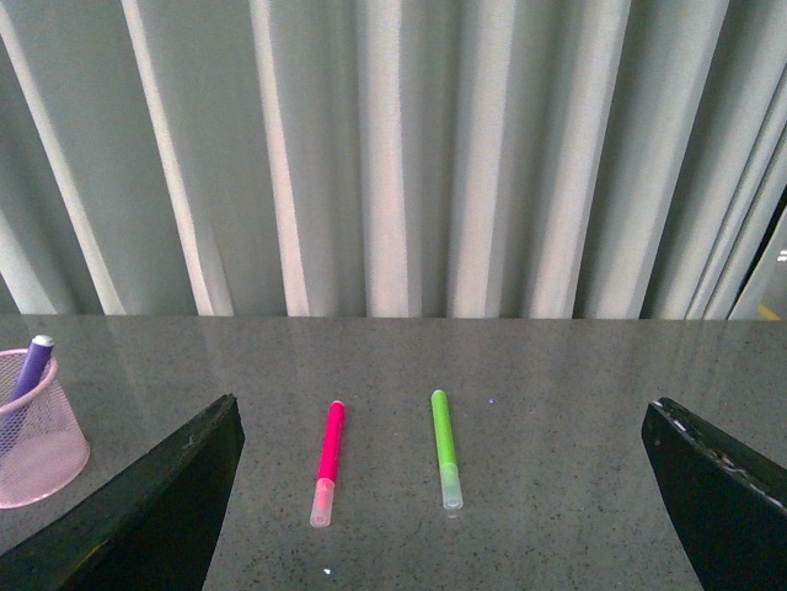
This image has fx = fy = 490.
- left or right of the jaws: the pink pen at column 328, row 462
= left
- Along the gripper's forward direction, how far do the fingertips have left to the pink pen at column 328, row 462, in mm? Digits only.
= 221
